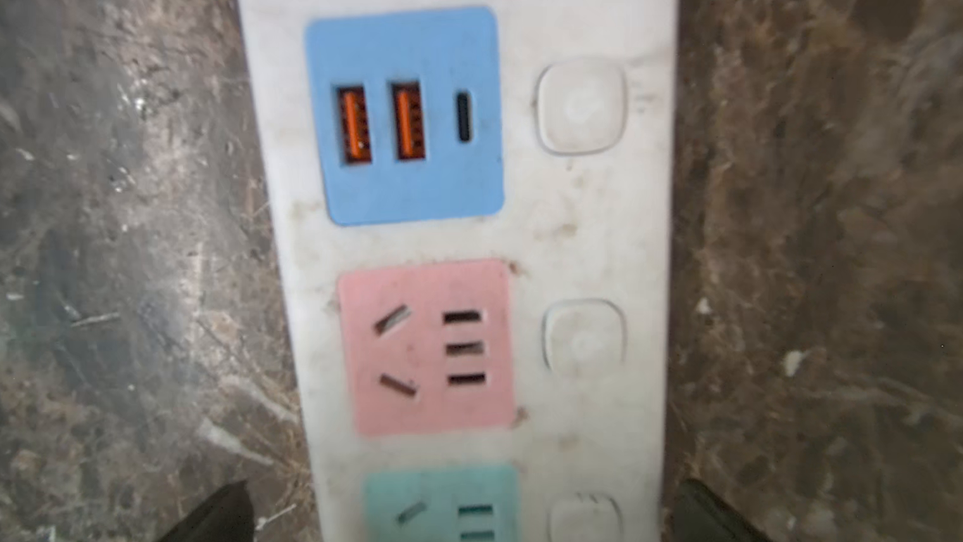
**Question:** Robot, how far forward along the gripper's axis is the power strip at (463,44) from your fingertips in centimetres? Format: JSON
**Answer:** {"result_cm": 2.1}

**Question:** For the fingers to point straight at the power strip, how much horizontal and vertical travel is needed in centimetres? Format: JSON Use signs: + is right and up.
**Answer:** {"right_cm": 0.2, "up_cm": 8.6}

